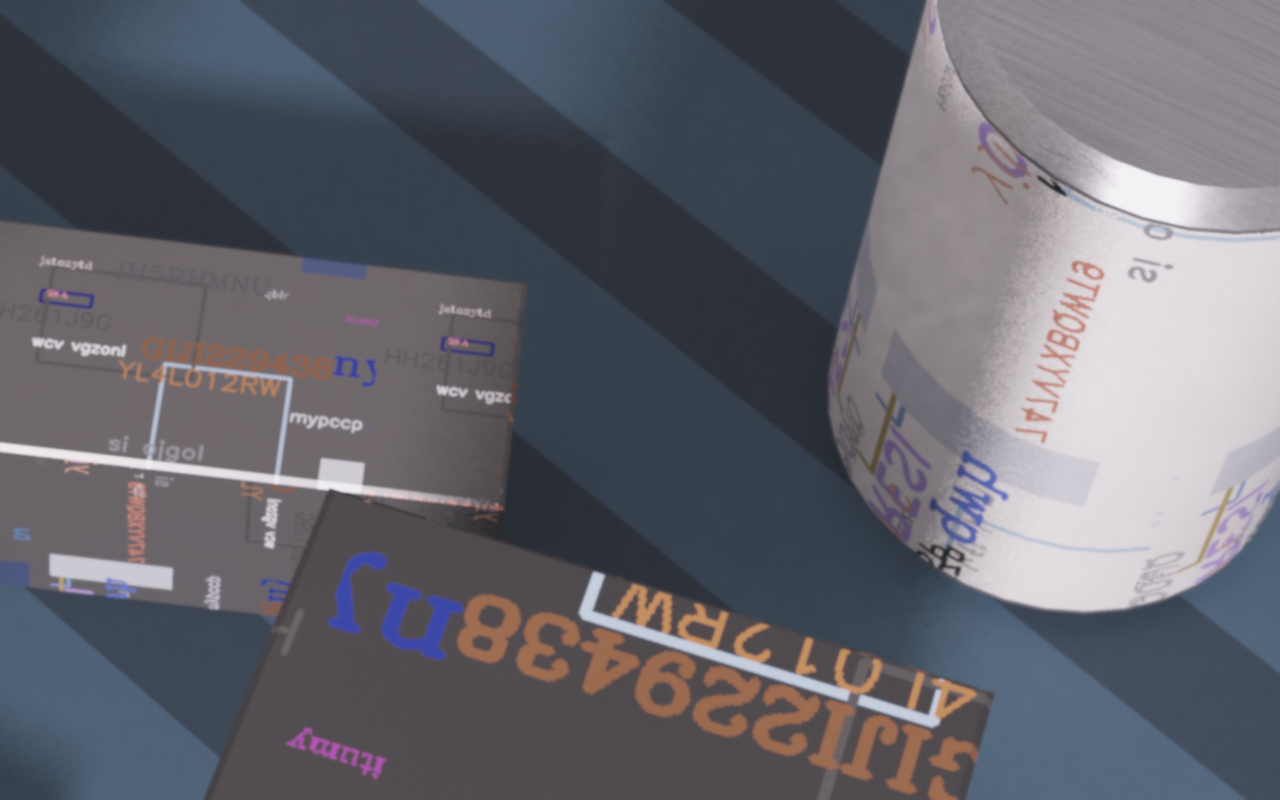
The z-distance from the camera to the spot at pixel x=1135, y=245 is 550 mm.
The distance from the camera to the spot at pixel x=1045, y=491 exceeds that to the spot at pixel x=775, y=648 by 205 mm.
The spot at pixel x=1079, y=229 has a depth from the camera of 552 mm.
